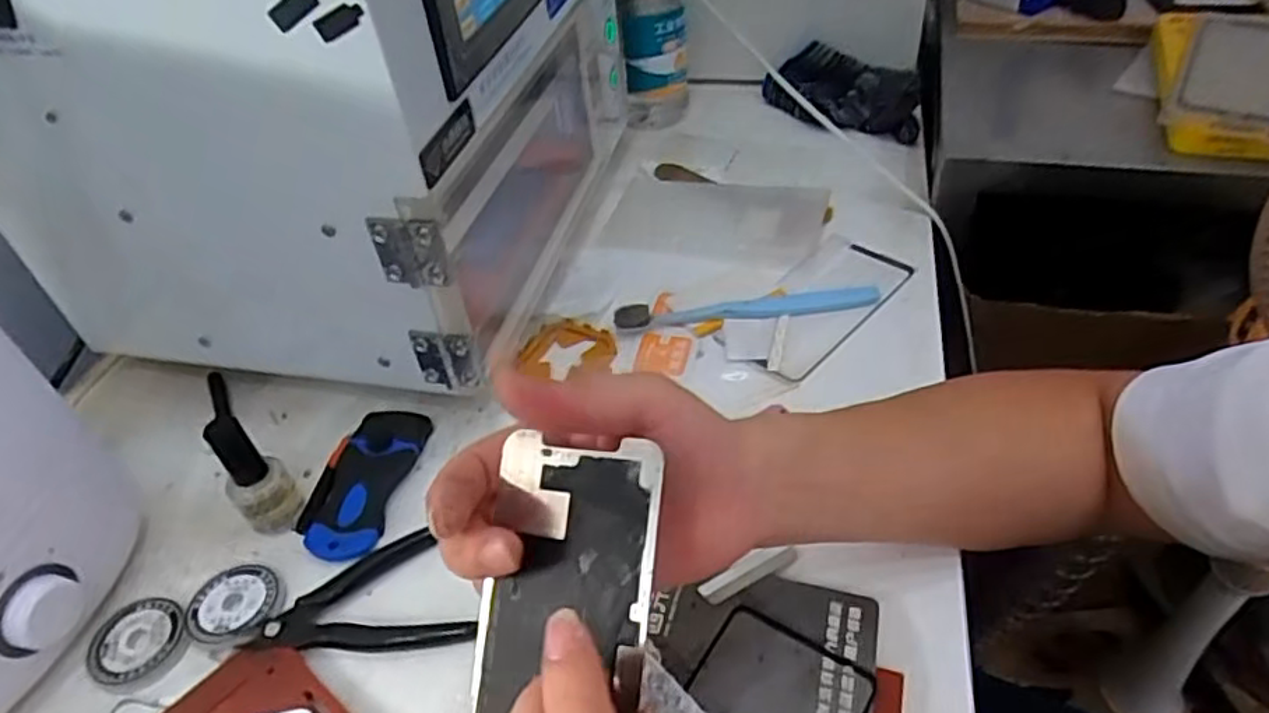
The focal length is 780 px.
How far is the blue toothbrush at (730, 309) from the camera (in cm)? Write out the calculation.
Edges: (613, 319), (880, 297)
Physical size parallel to the image plane ~ 18.7 cm
Size in the image = sqrt((880 - 613)**2 + (319 - 297)**2) = 268 px
Distance from the camera = focal length * physical size / size in the image = 780 * 18.7 / 268 = 54.4 cm
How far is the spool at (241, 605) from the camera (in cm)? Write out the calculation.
Edges: (188, 605), (281, 605)
Physical size parallel to the image plane ~ 5.0 cm
Size in the image = 281 - 188 = 93 px
Distance from the camera = focal length * physical size / size in the image = 780 * 5.0 / 93 = 41.9 cm
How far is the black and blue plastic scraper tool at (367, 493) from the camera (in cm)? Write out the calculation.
Edges: (399, 410), (323, 561)
Physical size parallel to the image plane ~ 10.0 cm
Size in the image = sqrt((399 - 323)**2 + (561 - 410)**2) = 169 px
Distance from the camera = focal length * physical size / size in the image = 780 * 10.0 / 169 = 46.2 cm
